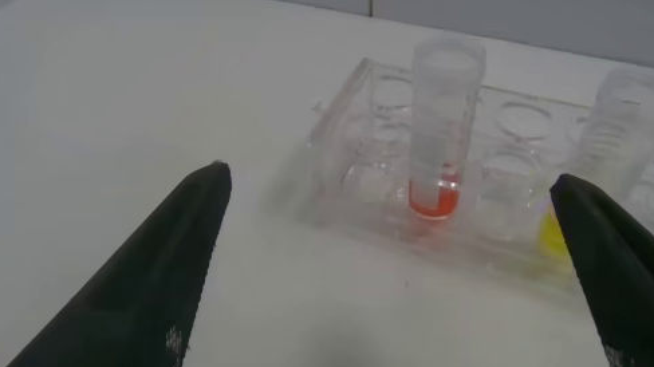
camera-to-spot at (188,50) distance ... 43.6 centimetres.
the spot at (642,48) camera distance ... 35.6 centimetres.
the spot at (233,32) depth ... 45.4 centimetres.
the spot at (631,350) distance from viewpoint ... 8.0 centimetres.
